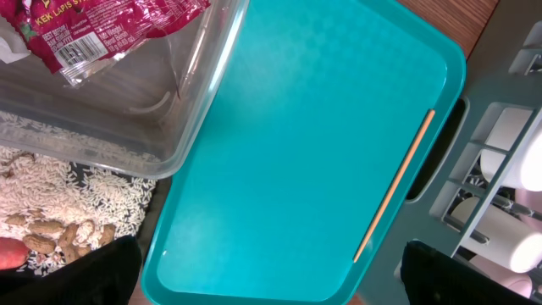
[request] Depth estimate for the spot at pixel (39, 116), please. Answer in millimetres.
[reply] 224 millimetres.
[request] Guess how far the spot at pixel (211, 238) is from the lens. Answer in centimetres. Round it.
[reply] 32 centimetres.
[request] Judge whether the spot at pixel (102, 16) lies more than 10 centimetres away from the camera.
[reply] Yes.
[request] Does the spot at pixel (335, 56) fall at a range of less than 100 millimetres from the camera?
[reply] No.
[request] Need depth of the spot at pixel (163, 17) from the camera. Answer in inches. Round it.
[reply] 8 inches.
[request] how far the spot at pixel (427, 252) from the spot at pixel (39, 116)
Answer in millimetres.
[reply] 284 millimetres.
